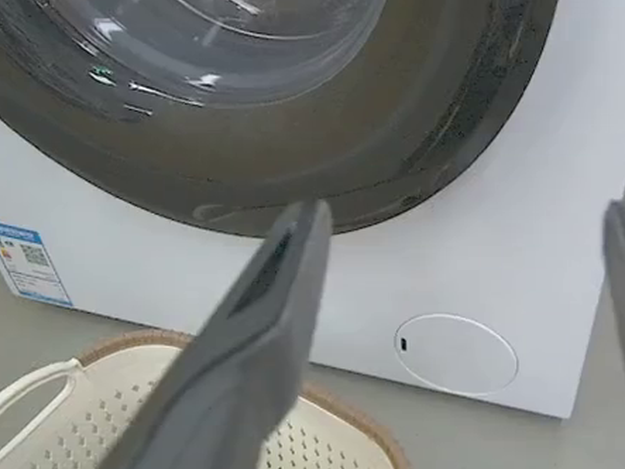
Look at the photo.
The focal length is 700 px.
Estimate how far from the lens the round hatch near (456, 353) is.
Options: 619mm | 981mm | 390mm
619mm

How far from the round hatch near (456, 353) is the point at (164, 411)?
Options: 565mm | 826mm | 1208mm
565mm

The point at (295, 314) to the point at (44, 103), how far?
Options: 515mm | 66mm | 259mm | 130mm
515mm

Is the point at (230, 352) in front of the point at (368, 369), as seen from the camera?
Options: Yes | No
Yes

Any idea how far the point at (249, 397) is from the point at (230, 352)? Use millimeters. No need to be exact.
6mm

